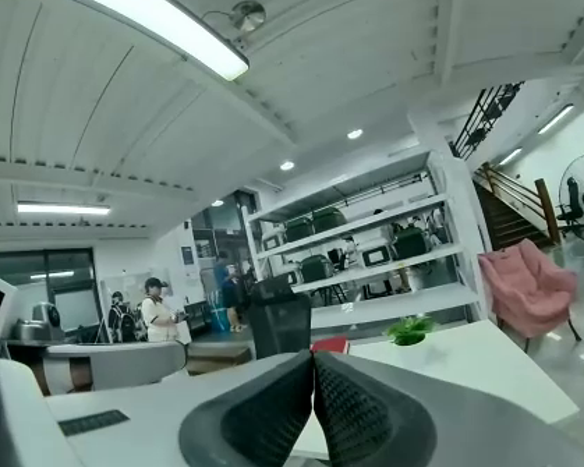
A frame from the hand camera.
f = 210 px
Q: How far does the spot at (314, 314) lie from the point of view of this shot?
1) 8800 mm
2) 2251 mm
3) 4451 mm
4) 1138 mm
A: 2
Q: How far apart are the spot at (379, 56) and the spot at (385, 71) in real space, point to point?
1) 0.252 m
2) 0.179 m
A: 1
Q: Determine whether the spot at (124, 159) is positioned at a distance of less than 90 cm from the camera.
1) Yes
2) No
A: 2
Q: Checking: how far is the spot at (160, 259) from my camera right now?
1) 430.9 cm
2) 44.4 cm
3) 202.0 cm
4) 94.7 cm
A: 1
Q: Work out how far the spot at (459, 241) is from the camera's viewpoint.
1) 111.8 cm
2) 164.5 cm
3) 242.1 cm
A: 2
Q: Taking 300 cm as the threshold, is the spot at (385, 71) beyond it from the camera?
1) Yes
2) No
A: 2
